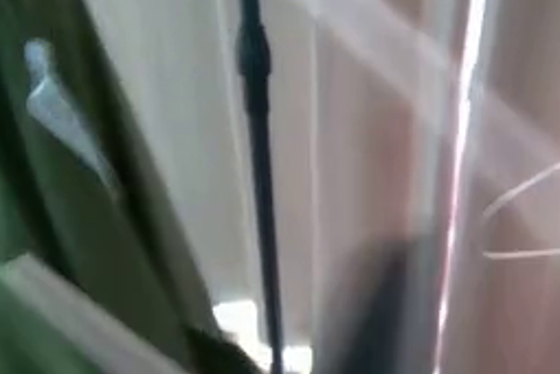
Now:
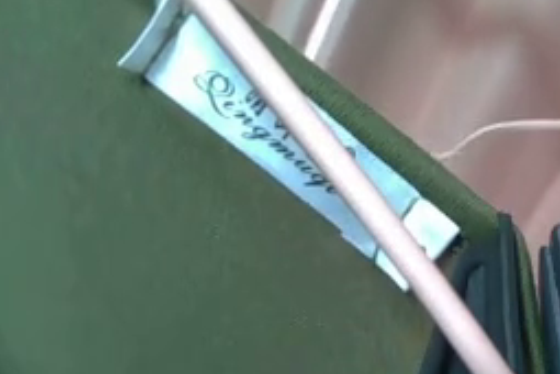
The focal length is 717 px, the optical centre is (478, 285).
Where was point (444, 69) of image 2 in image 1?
out of view
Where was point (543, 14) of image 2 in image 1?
out of view
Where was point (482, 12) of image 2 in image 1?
out of view
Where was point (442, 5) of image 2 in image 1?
out of view
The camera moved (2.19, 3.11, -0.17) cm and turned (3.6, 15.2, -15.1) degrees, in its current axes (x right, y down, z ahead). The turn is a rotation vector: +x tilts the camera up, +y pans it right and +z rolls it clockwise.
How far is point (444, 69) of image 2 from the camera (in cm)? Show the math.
Match in image 1: out of view, so can't triangulate
Estimated depth ≈ 64.6 cm
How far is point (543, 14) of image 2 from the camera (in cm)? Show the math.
Match in image 1: out of view, so can't triangulate
Estimated depth ≈ 58.5 cm
